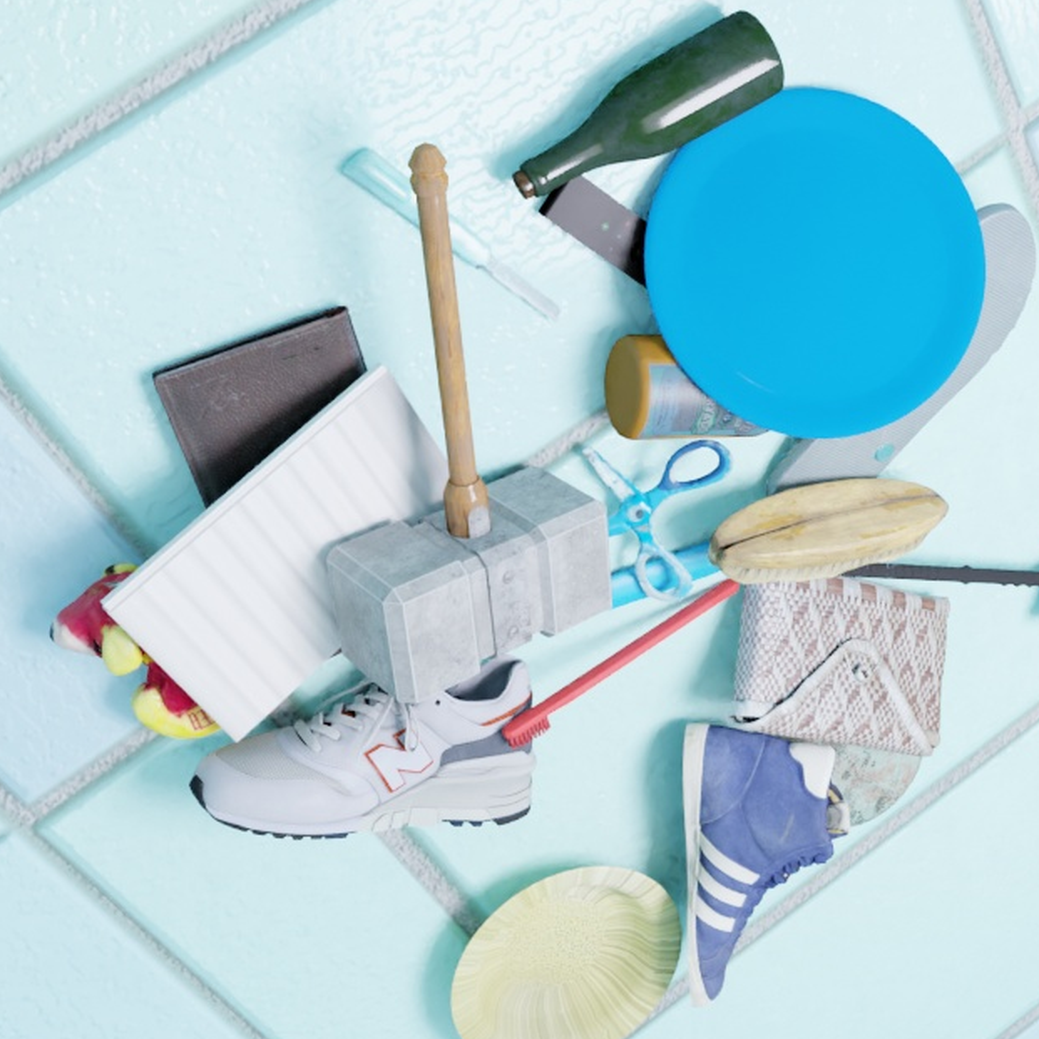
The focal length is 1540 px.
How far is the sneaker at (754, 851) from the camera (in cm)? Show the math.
Opposite edges: (700, 722), (700, 1005)
Real size across the view ≈ 21.3 cm
Size in the image = 1005 − 722 = 283 px
Depth = focal length × real size / size in the image = 1540 × 21.3 / 283 = 115.9 cm
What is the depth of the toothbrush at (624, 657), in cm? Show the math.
Opposite edges: (506, 741), (728, 580)
Real size across the view ≈ 19.0 cm
Size in the image = √((728 − 506)² + (741 − 580)²) = 274 px
Depth = focal length × real size / size in the image = 1540 × 19.0 / 274 = 106.8 cm
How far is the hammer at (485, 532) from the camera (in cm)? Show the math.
Opposite edges: (411, 168), (610, 608)
Real size across the view ≈ 28.3 cm
Size in the image = √((610 − 411)² + (608 − 168)²) = 483 px
Depth = focal length × real size / size in the image = 1540 × 28.3 / 483 = 90.2 cm
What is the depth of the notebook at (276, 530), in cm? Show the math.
Opposite edges: (166, 673), (434, 437)
Real size across the view ≈ 21.5 cm
Size in the image = √((434 − 166)² + (673 − 437)²) = 357 px
Depth = focal length × real size / size in the image = 1540 × 21.5 / 357 = 92.7 cm
